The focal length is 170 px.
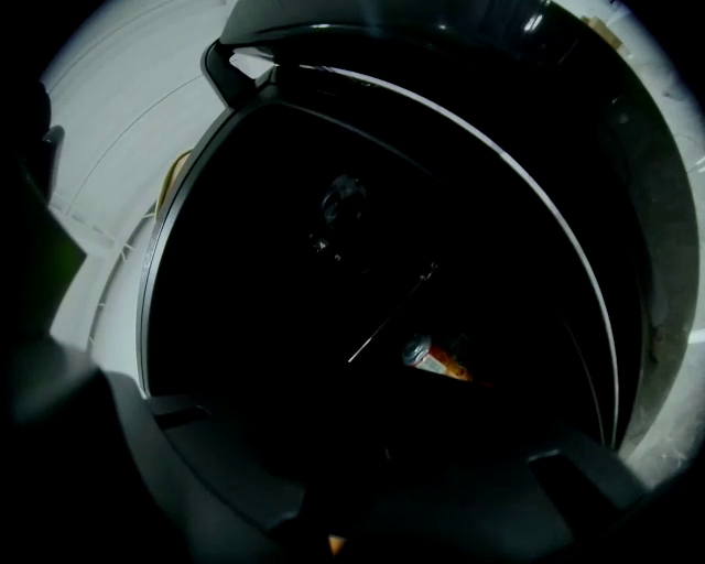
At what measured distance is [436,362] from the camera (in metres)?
0.205

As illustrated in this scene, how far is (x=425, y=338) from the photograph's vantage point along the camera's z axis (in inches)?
8.91

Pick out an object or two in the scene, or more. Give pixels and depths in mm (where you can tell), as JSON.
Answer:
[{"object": "orange can", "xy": [436, 356], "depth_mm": 208}, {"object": "shelf", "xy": [389, 318]}]
